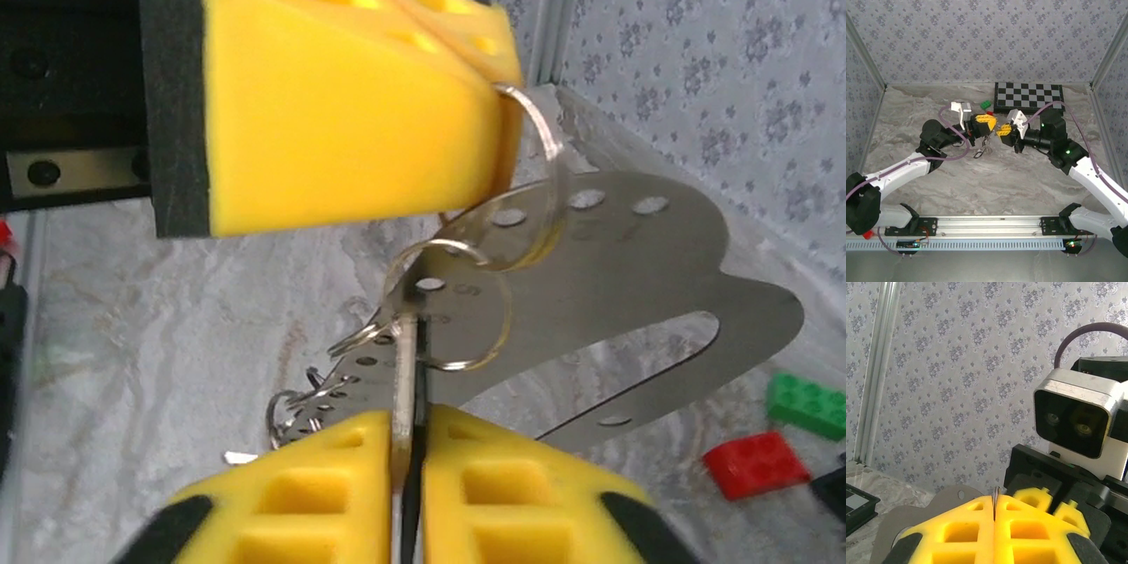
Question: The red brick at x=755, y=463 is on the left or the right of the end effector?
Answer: Right.

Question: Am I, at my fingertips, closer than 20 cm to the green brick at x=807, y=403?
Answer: No.

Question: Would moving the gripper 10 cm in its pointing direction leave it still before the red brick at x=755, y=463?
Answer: Yes.

